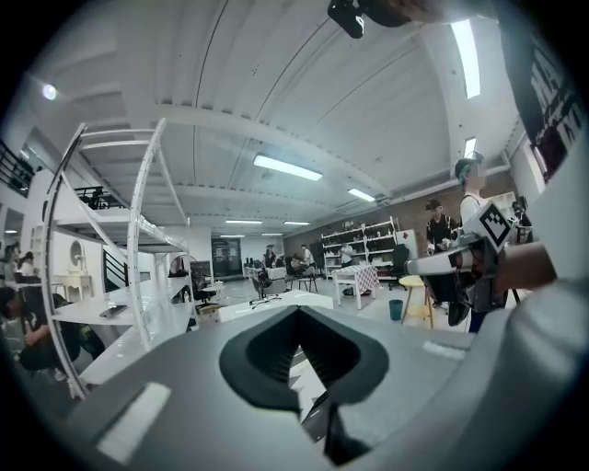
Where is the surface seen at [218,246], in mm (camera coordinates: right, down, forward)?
(-2978, 340, 4940)

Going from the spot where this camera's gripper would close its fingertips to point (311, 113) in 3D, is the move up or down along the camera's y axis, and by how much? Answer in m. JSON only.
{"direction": "up", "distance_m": 1.593}

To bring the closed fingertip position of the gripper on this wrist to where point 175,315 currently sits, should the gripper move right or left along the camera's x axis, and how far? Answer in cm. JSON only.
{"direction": "left", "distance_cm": 144.6}

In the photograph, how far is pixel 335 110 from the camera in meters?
1.34

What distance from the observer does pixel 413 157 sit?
217.5 centimetres

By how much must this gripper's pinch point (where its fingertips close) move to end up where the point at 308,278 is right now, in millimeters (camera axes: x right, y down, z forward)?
(393, 1226, 4093)

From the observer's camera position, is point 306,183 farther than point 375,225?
No

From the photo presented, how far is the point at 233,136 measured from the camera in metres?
1.58

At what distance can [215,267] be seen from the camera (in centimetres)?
483.3

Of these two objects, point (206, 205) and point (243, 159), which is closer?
point (243, 159)

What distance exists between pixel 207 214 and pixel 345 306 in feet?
16.25

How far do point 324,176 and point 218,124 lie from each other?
2317 mm

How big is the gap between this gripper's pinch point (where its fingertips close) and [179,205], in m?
1.66

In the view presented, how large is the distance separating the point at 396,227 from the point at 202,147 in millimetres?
5176

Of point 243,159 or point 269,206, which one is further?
point 269,206

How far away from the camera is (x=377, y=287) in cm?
345.9

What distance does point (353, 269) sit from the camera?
2.79 meters

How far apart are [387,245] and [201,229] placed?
21.411 ft

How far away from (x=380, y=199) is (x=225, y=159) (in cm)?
439.9

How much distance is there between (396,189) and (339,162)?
2798 millimetres

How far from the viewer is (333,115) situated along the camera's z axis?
4.623 feet

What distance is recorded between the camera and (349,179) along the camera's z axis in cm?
315.9

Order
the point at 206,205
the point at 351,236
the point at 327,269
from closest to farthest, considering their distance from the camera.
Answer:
the point at 206,205
the point at 351,236
the point at 327,269

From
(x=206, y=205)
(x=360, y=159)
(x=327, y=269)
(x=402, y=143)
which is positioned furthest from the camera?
(x=327, y=269)

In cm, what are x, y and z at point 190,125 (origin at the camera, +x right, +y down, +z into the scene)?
(-131.0, -140.1, 120.0)

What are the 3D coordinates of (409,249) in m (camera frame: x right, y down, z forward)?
(3.084, 0.341, 3.164)

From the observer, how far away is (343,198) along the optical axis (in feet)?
14.34
